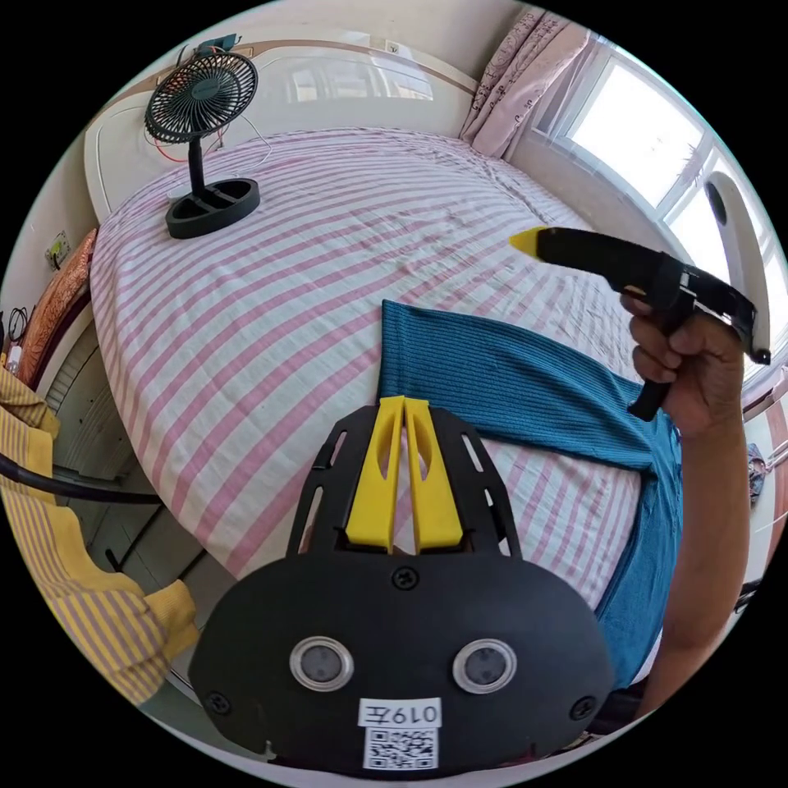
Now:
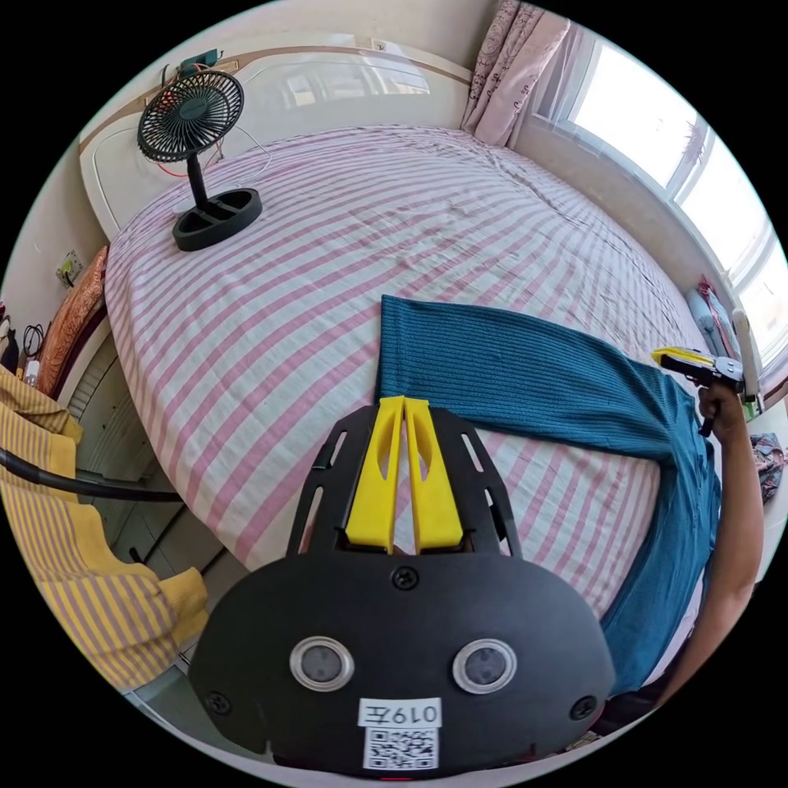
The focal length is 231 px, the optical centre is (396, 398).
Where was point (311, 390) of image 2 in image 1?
[312, 394]
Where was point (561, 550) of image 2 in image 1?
[553, 553]
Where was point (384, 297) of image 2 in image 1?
[385, 302]
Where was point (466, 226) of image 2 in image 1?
[464, 236]
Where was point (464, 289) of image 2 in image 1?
[462, 299]
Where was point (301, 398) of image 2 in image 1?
[302, 402]
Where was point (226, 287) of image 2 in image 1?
[220, 279]
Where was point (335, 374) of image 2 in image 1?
[337, 379]
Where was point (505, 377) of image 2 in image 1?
[501, 387]
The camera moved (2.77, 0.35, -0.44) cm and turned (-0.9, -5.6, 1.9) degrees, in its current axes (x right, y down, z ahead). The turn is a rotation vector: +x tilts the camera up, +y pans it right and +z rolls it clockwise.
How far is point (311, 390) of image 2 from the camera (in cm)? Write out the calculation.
Same point in image 1: (312, 394)
Lens distortion: small
With the camera's turn undone = (312, 394) rotated by (0.9, 5.6, -1.9) degrees = (337, 393)
Parallax in x = 337 − 311 = 26 px
Pixels from centre = 337 − 396 = -59 px
Depth = (focal length × move right − pixels from centre × move ahead) ÷ parallax = (231 × 2.77 − (-59) × (-0.44)) ÷ 26 = (639.87 − 25.96) ÷ 26 = 613.91 ÷ 26 = 23.6 cm
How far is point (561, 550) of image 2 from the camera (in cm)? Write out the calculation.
Same point in image 1: (553, 553)
Lens distortion: too large to triangulate
Depth ≈ 20.9 cm
